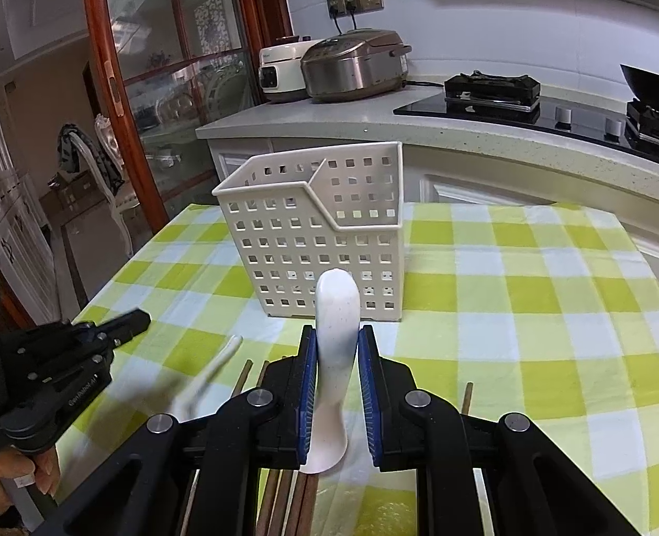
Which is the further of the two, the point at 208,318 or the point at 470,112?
the point at 470,112

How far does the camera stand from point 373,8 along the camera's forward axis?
898mm

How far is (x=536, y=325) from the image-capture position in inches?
10.12

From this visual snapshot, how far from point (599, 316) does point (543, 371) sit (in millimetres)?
103

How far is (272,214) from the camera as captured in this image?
24.7cm

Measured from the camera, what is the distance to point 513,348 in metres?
0.245

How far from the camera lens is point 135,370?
296mm

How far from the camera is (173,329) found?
0.341m

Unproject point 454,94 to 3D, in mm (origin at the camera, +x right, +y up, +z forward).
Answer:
(288, 397, 628)

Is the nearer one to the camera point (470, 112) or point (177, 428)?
point (177, 428)

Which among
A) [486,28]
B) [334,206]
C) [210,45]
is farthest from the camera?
[210,45]

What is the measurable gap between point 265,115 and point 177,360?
0.845 meters

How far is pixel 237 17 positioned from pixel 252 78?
0.320m

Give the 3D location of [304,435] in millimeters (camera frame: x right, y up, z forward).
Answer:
(-6, -38, 67)

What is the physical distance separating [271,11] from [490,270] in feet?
4.781

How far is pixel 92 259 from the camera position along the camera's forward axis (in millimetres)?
2280

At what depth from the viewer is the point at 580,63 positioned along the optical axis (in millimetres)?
584

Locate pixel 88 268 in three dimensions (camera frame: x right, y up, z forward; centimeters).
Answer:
(-200.2, -1.7, 214.6)

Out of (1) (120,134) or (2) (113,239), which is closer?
(1) (120,134)

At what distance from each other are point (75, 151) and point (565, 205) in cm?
254.2

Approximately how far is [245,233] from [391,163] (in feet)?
0.466

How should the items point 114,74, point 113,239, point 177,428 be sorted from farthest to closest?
point 113,239, point 114,74, point 177,428

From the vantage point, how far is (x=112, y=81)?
2.614 feet
